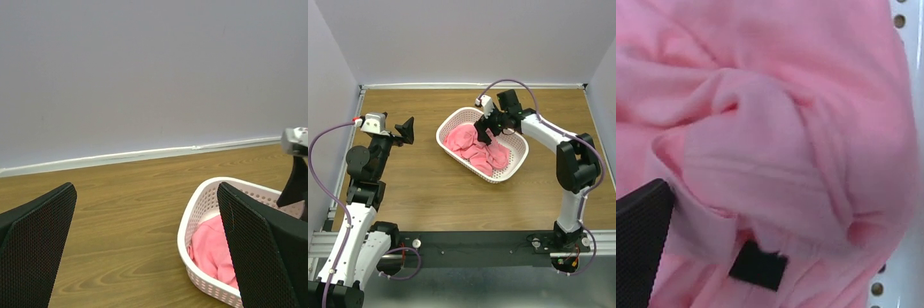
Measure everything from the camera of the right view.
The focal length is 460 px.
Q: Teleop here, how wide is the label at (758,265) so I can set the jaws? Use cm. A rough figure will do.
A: Approximately 2cm.
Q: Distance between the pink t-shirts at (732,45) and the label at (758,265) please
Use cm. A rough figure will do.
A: Straight line: 9cm.
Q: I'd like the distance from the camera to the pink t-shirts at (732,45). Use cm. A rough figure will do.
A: Looks like 19cm.
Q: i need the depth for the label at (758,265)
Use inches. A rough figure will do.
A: It's 7in away.
